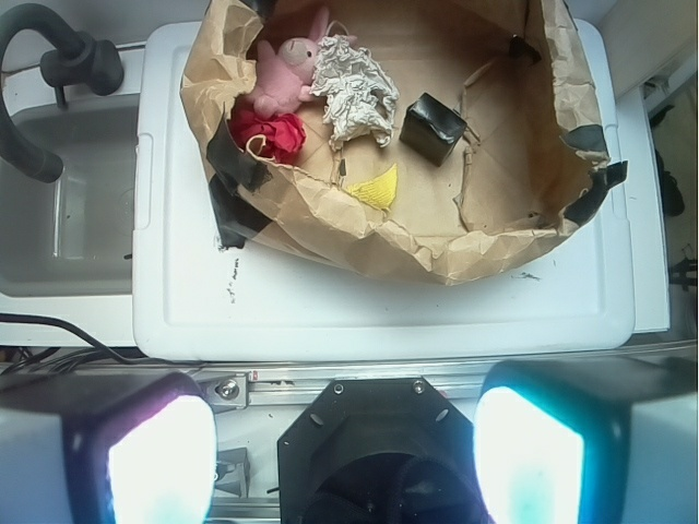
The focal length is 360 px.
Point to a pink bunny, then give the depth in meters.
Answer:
(287, 66), 0.272 meters

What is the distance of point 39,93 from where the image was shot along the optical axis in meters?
0.314

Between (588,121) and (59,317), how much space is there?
1.366 feet

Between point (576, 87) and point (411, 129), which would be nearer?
point (576, 87)

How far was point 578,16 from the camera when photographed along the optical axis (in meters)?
0.289

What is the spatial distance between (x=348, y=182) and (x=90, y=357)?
26.6 cm

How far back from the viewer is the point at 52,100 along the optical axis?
0.314 metres

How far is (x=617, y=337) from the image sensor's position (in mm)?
277

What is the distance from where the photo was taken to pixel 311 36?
0.928ft

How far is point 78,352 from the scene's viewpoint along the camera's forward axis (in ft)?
0.978

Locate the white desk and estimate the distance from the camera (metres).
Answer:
[327,305], 0.279 metres

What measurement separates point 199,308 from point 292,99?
180 mm

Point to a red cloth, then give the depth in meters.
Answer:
[273, 134], 0.258 meters

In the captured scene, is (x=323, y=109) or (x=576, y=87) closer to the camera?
(x=576, y=87)

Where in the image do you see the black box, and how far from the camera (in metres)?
[434, 127], 0.254 metres

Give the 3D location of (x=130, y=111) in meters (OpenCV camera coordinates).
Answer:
(-0.180, -0.139, 0.310)

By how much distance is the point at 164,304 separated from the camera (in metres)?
0.281

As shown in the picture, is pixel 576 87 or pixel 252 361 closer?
pixel 576 87

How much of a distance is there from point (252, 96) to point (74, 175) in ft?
0.617

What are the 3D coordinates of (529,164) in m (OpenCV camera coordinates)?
(0.163, -0.085, 0.290)

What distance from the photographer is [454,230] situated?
0.959 feet

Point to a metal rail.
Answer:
(327, 376)

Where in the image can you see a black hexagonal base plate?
(378, 453)
